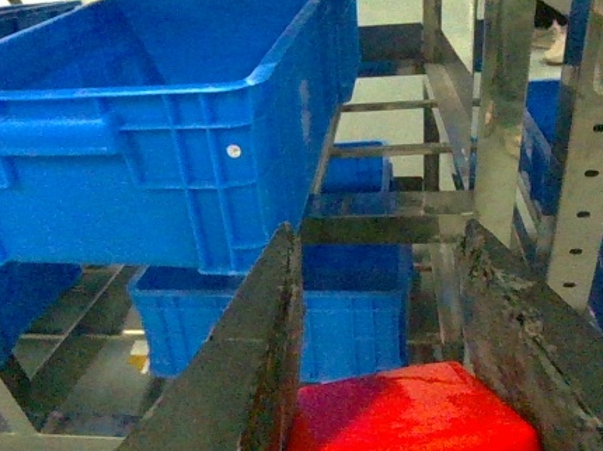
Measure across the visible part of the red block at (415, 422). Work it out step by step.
True size ≈ 3.1 cm
Edge pixels: (293, 422), (527, 422)
Size in pixels = 527 - 293 = 234 px
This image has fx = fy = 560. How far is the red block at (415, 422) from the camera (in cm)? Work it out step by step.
Distance = focal length · true size / size in pixels = 560 · 3.1 / 234 = 7.4 cm
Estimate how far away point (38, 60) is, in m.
0.65
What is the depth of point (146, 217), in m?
0.46
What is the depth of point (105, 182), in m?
0.44
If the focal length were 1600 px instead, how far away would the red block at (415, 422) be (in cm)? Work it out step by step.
Distance = focal length · true size / size in pixels = 1600 · 3.1 / 234 = 21.2 cm
